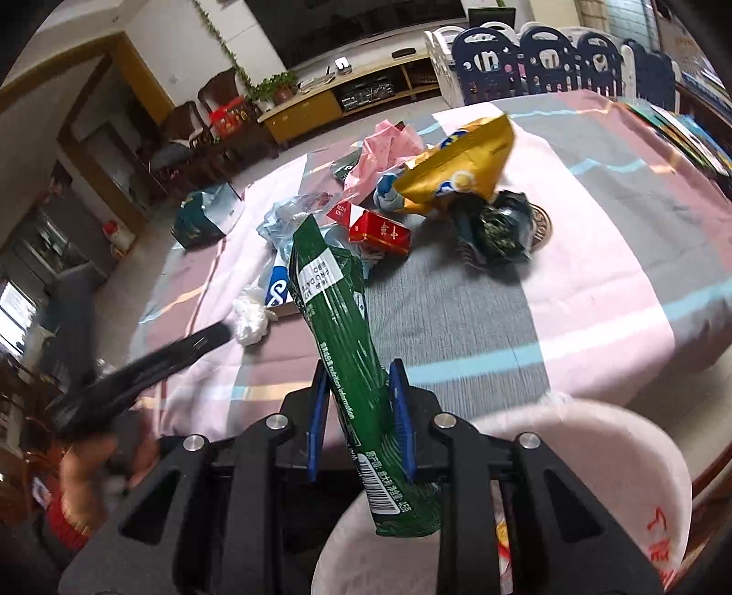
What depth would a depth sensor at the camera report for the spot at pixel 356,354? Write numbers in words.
Ten centimetres.
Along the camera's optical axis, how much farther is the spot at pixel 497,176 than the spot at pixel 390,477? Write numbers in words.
Ten centimetres.
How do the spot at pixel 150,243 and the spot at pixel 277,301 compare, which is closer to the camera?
The spot at pixel 277,301.
